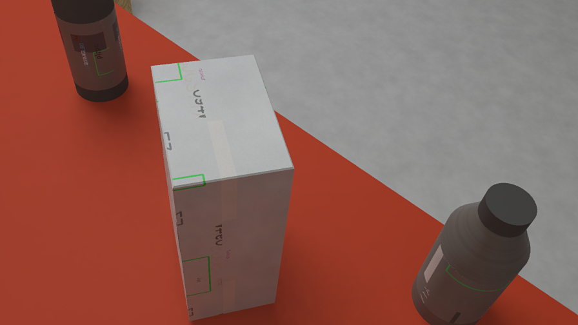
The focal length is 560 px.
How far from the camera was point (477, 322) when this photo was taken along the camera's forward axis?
1.328 ft

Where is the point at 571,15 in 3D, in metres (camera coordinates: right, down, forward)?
(1.025, -0.533, 2.037)

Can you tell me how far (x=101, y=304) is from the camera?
394 mm

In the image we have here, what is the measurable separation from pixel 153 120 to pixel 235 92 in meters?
0.214

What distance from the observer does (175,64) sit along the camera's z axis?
0.326 m

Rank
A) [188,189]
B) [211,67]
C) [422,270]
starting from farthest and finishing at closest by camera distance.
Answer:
[422,270]
[211,67]
[188,189]

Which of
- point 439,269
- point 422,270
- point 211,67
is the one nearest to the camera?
point 211,67

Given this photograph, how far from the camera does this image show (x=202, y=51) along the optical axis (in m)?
1.742

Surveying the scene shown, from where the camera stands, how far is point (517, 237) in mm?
329

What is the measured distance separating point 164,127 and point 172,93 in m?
0.026

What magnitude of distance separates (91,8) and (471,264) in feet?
1.110

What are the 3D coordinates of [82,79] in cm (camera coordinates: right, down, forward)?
(-18.3, -7.3, 49.7)

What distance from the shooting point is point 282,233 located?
1.090 ft

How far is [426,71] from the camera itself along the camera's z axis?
1772mm

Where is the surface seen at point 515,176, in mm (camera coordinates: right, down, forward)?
(616, 38, 1527)

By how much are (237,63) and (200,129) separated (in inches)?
2.23

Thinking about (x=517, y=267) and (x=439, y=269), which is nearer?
(x=517, y=267)

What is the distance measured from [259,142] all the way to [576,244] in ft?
4.417

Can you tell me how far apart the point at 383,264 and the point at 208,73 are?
0.209 meters

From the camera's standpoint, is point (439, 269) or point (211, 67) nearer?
point (211, 67)

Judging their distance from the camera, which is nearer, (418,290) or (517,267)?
(517,267)

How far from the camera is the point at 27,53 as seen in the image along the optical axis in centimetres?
55.0

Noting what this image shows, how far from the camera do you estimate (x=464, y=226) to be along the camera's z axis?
1.124 feet
